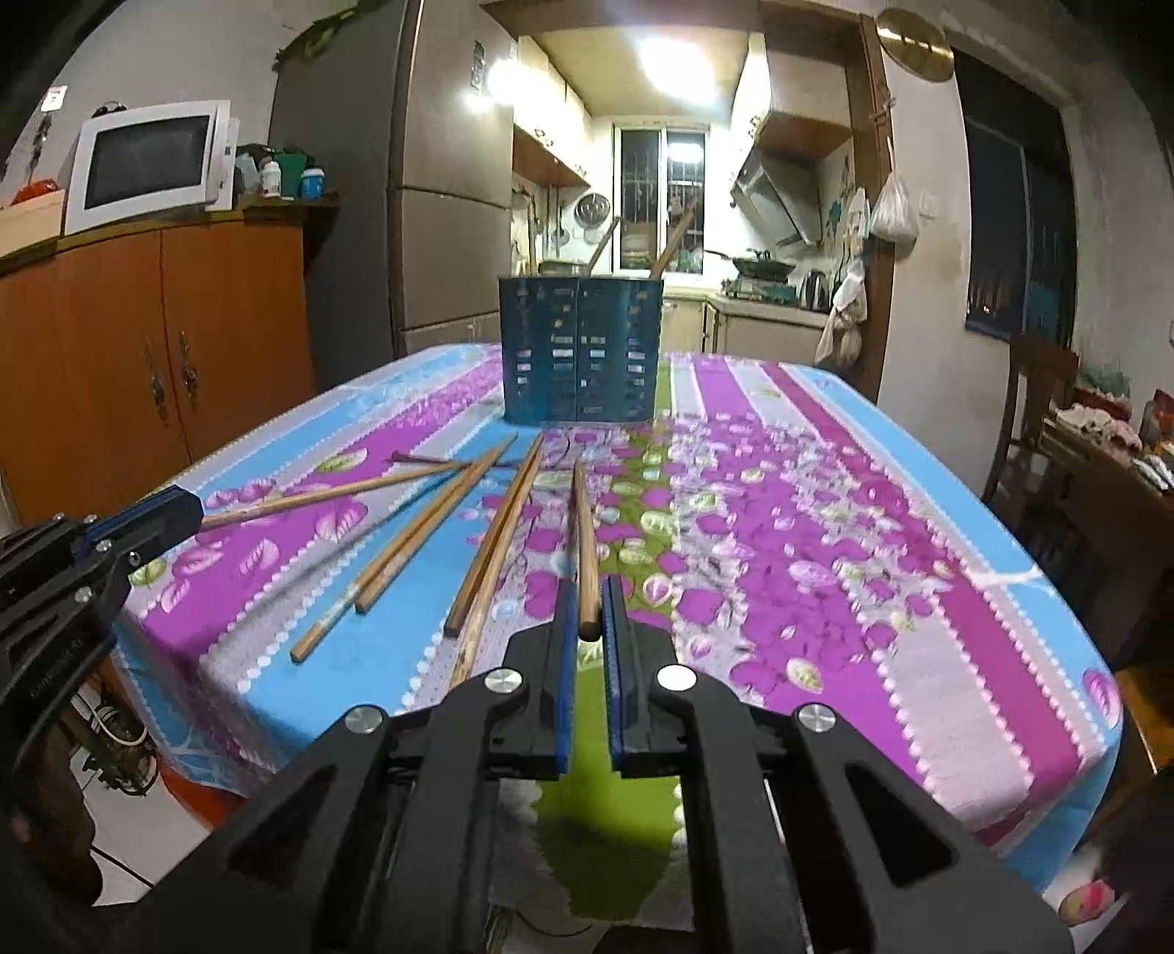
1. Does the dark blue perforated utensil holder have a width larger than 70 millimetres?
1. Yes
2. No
1. Yes
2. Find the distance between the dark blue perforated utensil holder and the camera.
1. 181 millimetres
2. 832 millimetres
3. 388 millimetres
3. 388 millimetres
